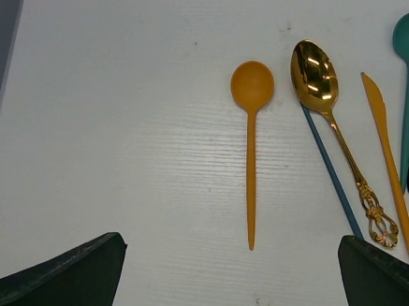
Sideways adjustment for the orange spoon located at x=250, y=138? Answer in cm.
1.0 centimeters to the right
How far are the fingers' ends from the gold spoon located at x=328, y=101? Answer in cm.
about 23.2 centimeters
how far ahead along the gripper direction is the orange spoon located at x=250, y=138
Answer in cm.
about 18.3 centimeters
